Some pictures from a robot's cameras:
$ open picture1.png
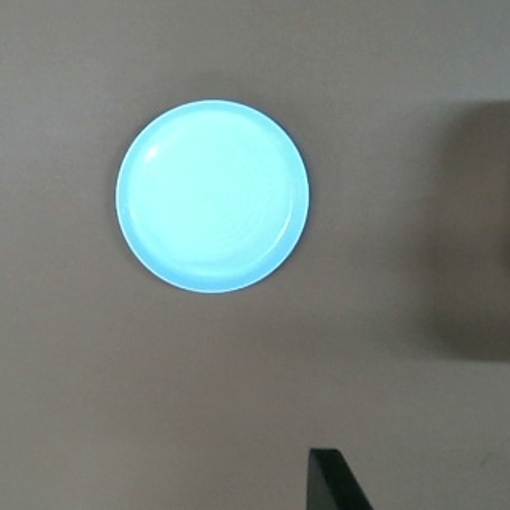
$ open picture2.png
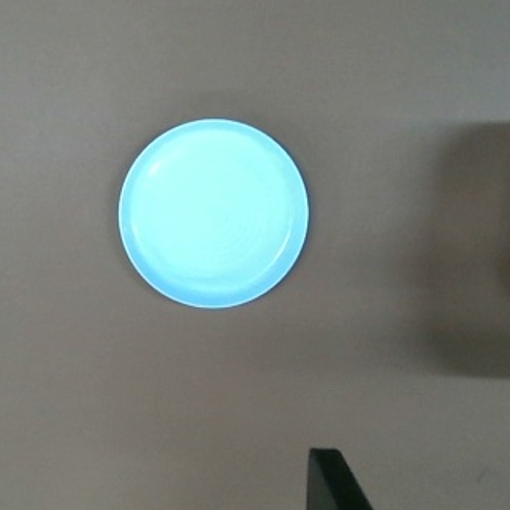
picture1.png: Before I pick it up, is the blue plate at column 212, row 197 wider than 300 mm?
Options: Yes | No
No
